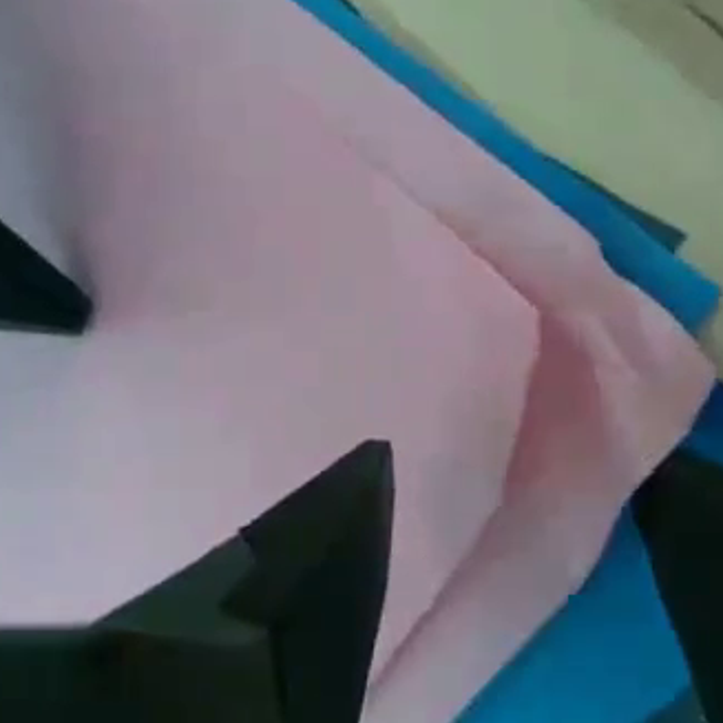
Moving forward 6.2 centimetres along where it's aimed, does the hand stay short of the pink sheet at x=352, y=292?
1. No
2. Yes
1.
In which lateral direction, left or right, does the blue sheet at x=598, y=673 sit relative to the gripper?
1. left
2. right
2.
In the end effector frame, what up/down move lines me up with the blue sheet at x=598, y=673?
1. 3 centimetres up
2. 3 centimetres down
2.
